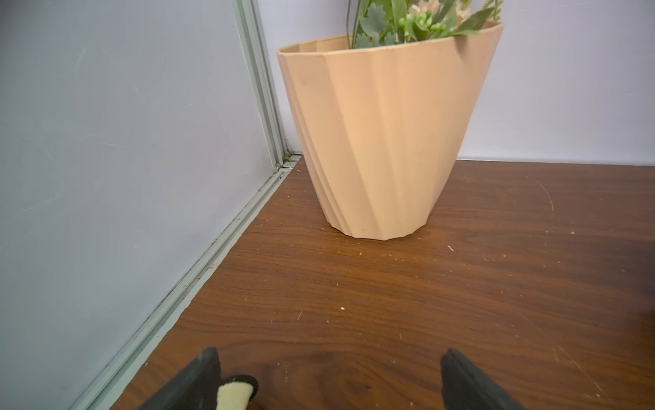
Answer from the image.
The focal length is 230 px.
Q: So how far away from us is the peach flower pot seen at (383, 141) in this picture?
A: 187 millimeters
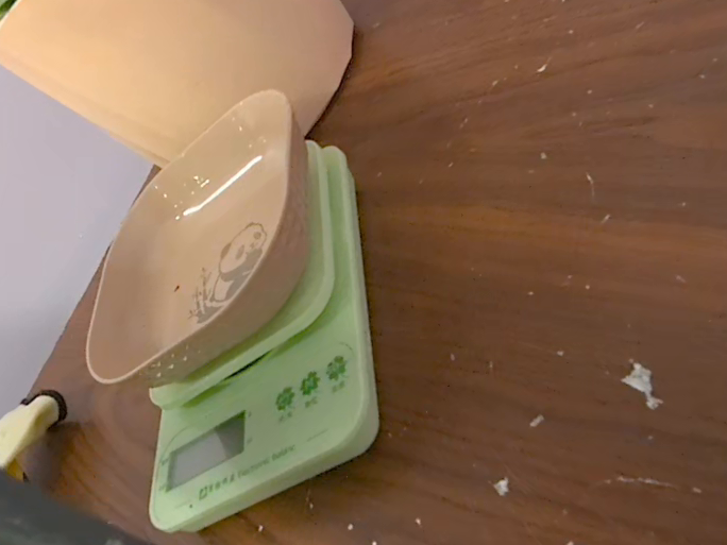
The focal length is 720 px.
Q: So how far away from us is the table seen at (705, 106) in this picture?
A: 285 millimeters
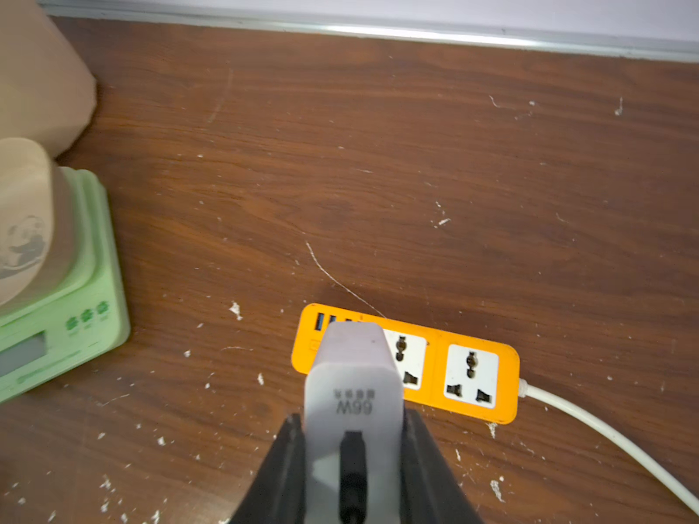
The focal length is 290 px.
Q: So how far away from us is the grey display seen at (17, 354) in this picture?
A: 255 millimeters
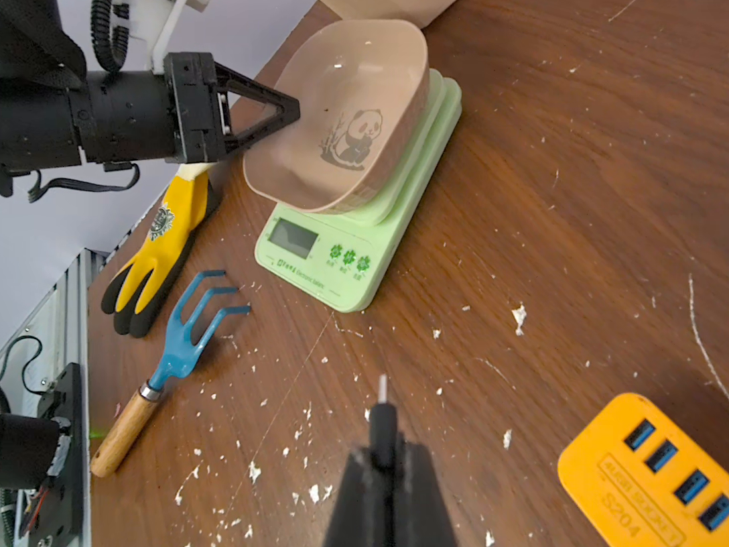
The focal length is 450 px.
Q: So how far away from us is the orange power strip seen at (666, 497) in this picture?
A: 169 millimeters
